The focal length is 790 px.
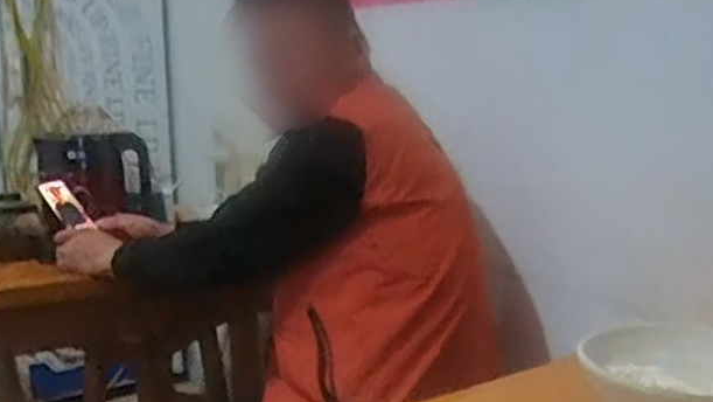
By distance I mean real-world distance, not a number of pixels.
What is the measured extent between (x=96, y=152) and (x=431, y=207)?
84.5 cm

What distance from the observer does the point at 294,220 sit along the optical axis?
1.35 meters

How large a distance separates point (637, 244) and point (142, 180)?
1.13 m

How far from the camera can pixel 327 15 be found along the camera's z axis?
1209 mm

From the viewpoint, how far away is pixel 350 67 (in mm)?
1233

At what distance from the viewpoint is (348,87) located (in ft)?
4.05

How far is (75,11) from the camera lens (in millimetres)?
2777

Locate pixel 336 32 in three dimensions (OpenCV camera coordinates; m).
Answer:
(-0.024, -0.246, 1.217)

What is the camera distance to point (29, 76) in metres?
2.73

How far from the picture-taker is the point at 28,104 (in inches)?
107.77

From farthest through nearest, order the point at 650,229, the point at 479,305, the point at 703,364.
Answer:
the point at 650,229 > the point at 479,305 > the point at 703,364

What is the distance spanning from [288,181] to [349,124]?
151mm

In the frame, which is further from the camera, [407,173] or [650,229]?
[650,229]

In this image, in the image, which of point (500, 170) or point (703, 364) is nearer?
point (703, 364)

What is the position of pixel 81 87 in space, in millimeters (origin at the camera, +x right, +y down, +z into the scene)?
(-873, -362, 2847)

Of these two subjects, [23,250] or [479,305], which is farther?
[23,250]

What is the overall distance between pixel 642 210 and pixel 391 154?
68.0 centimetres

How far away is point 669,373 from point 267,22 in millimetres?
734

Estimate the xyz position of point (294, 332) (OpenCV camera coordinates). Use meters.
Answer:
(-0.095, 0.210, 1.294)

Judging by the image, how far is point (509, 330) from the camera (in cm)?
138.5

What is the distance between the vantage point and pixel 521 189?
1.84 m

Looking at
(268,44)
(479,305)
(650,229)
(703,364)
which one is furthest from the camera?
(650,229)

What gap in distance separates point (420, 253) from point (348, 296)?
13.6 cm
